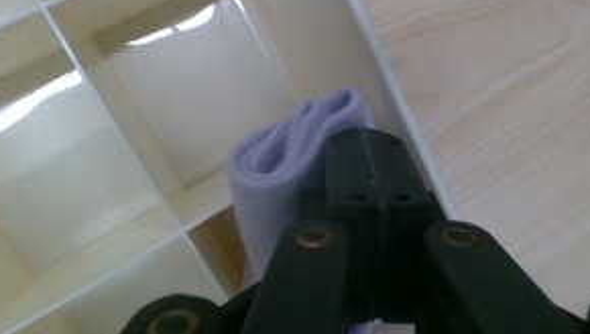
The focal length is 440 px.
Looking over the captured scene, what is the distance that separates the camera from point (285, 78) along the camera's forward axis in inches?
6.50

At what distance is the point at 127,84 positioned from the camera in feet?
0.50

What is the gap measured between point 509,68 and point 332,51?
0.11 metres

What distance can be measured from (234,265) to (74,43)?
3.79 inches

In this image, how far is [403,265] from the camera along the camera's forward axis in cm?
8.1

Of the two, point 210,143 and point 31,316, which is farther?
point 210,143

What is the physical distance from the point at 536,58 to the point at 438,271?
16.7cm

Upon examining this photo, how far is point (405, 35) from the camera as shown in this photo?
6.93 inches

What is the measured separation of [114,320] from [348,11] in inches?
5.38

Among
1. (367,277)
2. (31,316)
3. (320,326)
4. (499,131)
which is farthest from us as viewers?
(499,131)

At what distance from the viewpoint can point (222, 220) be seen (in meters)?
0.17

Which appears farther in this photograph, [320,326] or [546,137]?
[546,137]

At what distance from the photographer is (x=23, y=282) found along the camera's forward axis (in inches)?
5.89

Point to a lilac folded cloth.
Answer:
(293, 147)

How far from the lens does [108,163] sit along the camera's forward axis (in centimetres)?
15.6

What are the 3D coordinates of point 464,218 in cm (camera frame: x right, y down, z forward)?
(7.6, 2.3, 19.5)

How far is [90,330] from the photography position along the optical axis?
163 millimetres

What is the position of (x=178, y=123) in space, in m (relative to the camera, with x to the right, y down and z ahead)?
(-0.041, -0.016, 0.159)
